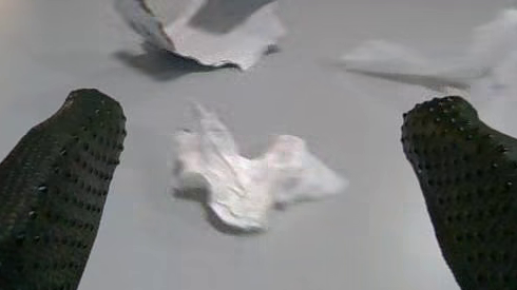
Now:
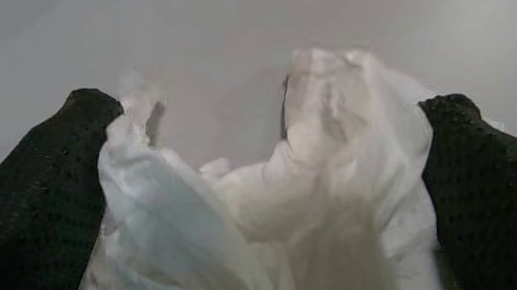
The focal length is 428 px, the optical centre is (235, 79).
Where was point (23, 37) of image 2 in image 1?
[124, 111]
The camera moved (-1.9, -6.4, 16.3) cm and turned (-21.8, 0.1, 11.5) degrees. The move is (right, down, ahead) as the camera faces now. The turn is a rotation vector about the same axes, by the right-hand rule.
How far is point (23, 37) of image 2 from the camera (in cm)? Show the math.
Same point in image 1: (124, 111)
Lens distortion: small
With the camera's turn undone = (124, 111) rotated by (21.8, -0.1, -11.5) degrees = (111, -32)
Disparity in x = 111 − 23 = 88 px
Pixels from centre = 111 − 235 = -124 px
Depth = (focal length × move right − pixels from centre × move ahead) ÷ disparity = (428 × (-1.9) − (-124) × 16.3) ÷ 88 = (-813.2 − (-2021.2)) ÷ 88 = 1208 ÷ 88 = 13.7 cm
